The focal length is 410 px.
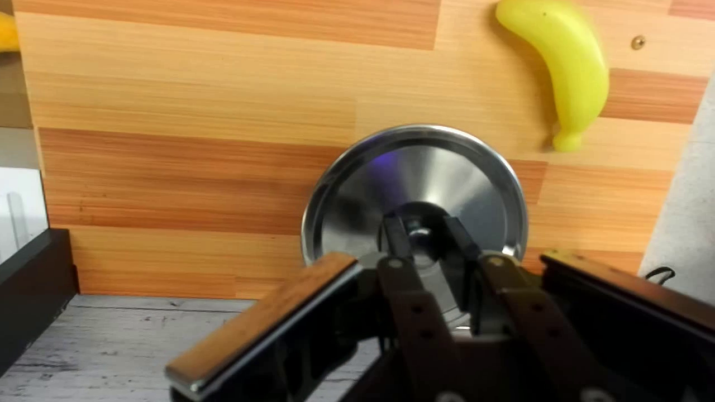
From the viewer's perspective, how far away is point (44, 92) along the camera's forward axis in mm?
228

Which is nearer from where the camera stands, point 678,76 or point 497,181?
point 497,181

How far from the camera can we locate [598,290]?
110mm

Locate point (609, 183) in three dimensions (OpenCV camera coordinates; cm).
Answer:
(16.7, -1.3, 27.1)

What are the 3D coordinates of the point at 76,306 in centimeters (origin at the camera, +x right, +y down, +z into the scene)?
(-18.1, 6.7, 26.4)

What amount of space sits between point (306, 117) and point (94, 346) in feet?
0.599

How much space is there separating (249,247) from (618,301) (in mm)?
214

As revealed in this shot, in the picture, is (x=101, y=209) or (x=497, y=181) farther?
(x=101, y=209)

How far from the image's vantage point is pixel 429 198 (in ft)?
0.585

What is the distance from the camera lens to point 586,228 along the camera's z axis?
0.281 m

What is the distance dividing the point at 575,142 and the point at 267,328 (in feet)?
0.736

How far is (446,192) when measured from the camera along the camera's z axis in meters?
0.178

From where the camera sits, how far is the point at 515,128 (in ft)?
0.833

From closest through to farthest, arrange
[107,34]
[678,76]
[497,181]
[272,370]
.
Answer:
[272,370], [497,181], [107,34], [678,76]

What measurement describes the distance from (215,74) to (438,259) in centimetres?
16.1

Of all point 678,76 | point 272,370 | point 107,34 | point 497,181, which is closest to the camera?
point 272,370

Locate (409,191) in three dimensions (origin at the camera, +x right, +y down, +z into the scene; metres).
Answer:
(0.022, -0.005, 0.178)

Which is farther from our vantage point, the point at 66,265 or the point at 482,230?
the point at 66,265

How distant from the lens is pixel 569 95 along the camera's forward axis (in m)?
0.232

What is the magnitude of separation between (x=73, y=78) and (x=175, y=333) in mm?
157

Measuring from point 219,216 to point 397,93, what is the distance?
135mm

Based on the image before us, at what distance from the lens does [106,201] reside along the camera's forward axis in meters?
0.252

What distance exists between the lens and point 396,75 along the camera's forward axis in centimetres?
23.8
